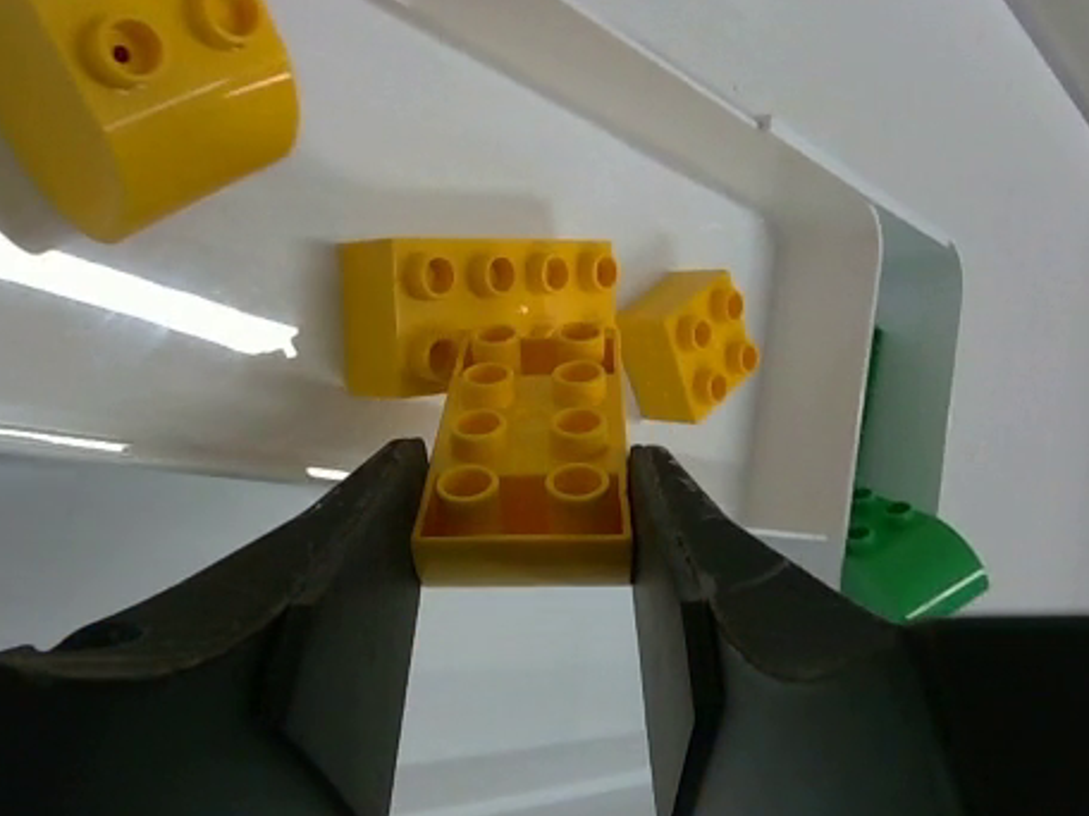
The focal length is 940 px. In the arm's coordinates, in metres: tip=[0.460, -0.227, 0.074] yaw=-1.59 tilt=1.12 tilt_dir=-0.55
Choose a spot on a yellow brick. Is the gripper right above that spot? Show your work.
Yellow brick: pixel (686, 349)
Where the gripper would land: (541, 463)
Gap right in the image ~ 0.093 m
Gap up in the image ~ 0.019 m
Image right, in the arm's axes = (cos(yaw), sin(yaw)) = (cos(-1.59), sin(-1.59)) = (-0.019, -1.000)
Image up, in the arm's axes = (-sin(yaw), cos(yaw)) = (1.000, -0.019)
Move = gap right * image right + gap up * image up = 0.093 * (-0.019, -1.000) + 0.019 * (1.000, -0.019) = (0.017, -0.093) m
Goal = tip + move = (0.460, -0.227) + (0.017, -0.093) = (0.477, -0.320) m
Distance to move = sqrt(0.017**2 + (-0.093)**2) = 0.095 m
Lined up (within 0.02 m)? 0.095 >= 0.02, so no
